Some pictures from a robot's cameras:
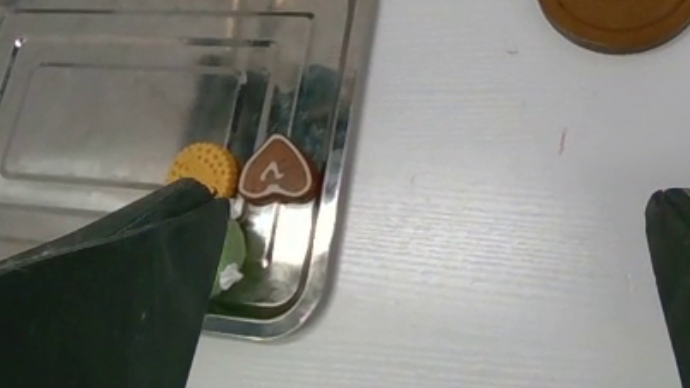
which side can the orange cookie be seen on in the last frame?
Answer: Left
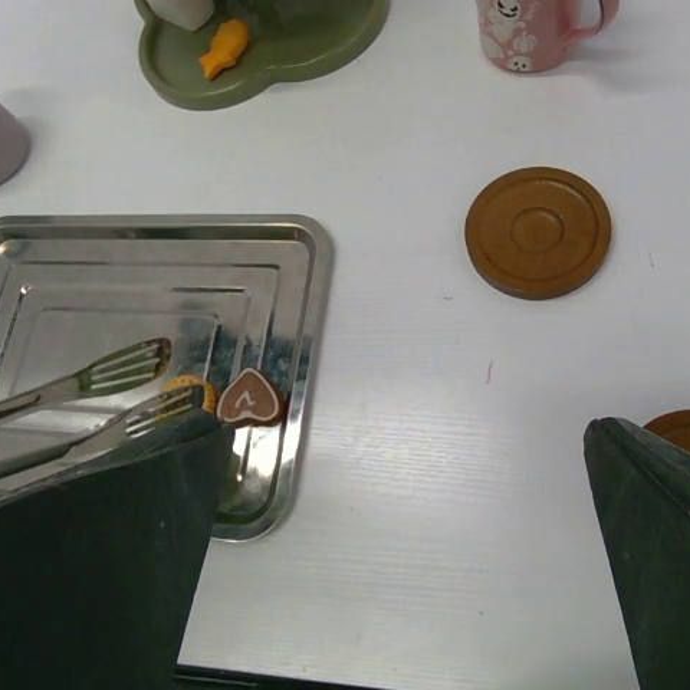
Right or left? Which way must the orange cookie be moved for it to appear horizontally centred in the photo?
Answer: Right
